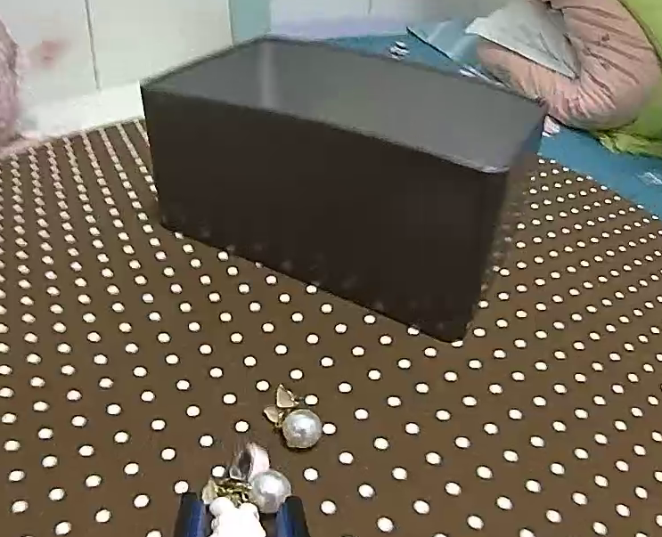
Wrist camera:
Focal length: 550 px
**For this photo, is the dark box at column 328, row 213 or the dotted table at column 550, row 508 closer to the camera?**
the dotted table

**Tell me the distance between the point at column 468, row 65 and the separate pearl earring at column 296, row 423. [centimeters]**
150.1 cm

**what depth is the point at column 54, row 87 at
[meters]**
1.282 m

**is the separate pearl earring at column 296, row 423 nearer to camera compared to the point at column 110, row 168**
yes

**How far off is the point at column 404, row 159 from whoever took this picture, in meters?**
0.166 m

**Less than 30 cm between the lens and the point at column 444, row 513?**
yes

